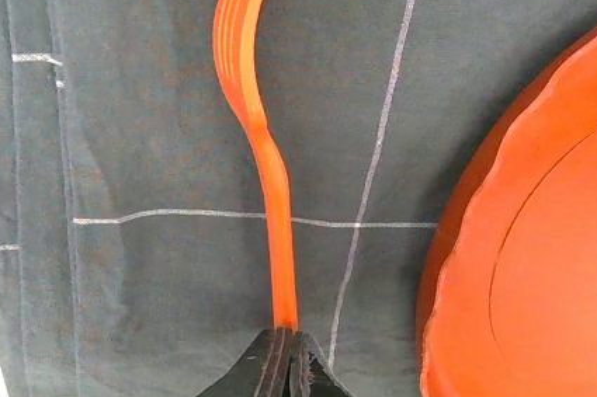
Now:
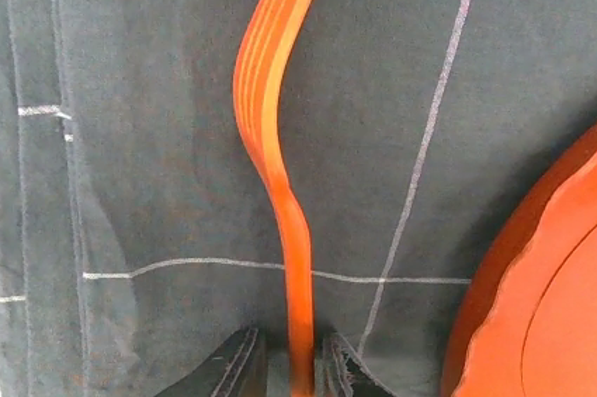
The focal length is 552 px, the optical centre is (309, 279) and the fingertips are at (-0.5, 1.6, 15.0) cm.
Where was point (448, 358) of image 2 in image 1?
[420, 304]
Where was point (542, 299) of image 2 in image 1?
[504, 244]
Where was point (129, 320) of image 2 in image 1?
[118, 269]
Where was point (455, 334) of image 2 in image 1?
[425, 280]
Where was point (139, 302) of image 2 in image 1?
[127, 250]
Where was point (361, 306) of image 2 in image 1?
[339, 252]
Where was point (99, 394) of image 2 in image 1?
[89, 347]
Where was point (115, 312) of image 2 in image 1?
[105, 260]
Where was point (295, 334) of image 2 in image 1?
[278, 284]
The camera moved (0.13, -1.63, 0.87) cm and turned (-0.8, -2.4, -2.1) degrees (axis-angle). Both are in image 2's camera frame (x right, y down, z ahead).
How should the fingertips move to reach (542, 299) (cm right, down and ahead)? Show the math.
Same point in image 1: (504, 244)
Lens distortion: small
Corrected for the turn = (504, 244) rotated by (0.8, 2.4, 2.1) degrees = (532, 243)
Parallax in y = 243 - 299 = -56 px
Pixels from centre = 243 - 279 = -36 px
Depth = (focal length * move down - pixels from centre * move ahead) / parallax = (552 * (-1.63) - (-36) * 0.87) / (-56) = (-899.76 - (-31.32)) / (-56) = -868.44 / (-56) = 15.5 cm
Right of the camera = (x - centre x) * depth / focal length = (542 - 309) * 15.5 / 552 = 6.5 cm
Down from the camera = (y - centre y) * depth / focal length = (299 - 279) * 15.5 / 552 = 0.6 cm
From the fingertips = (right, down, depth) - fingertips = (6.5, 0.6, 15.5) - (-0.5, 1.6, 15.0) = (7.0, -1.0, 0.5) cm
Between the fingers? no
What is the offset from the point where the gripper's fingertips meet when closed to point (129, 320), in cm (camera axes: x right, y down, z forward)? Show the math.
Same point in image 1: (118, 269)
Lens distortion: small
Corrected for the turn = (118, 269) rotated by (0.8, 2.4, 2.1) degrees = (144, 255)
Parallax in y = 255 - 320 = -65 px
Pixels from centre = 255 - 279 = -24 px
Depth = (focal length * move down - pixels from centre * move ahead) / parallax = (552 * (-1.63) - (-24) * 0.87) / (-65) = (-899.76 - (-20.88)) / (-65) = -878.88 / (-65) = 13.5 cm
Right of the camera = (x - centre x) * depth / focal length = (129 - 309) * 13.5 / 552 = -4.4 cm
Down from the camera = (y - centre y) * depth / focal length = (320 - 279) * 13.5 / 552 = 1.0 cm
From the fingertips = (right, down, depth) - fingertips = (-4.4, 1.0, 13.5) - (-0.5, 1.6, 15.0) = (-3.9, -0.6, -1.5) cm
Between the fingers? maybe
